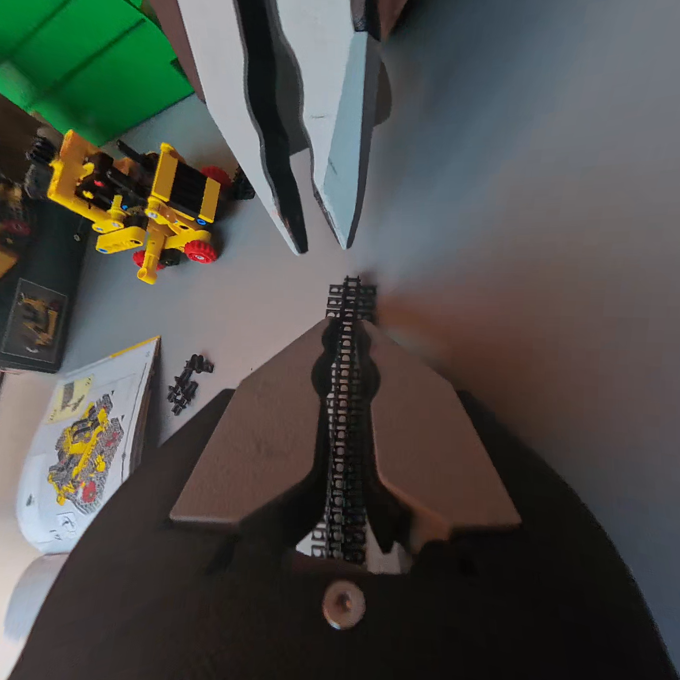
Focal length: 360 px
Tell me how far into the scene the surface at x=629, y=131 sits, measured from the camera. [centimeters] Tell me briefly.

Roughly 13.2cm.

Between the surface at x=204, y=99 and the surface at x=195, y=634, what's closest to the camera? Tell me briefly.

The surface at x=195, y=634, I think.

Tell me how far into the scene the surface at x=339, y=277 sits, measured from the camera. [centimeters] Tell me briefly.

About 17.6cm.

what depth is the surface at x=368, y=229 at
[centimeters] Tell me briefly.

Estimated at 17.5cm.

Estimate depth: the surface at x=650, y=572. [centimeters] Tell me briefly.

Looks like 9.7cm.

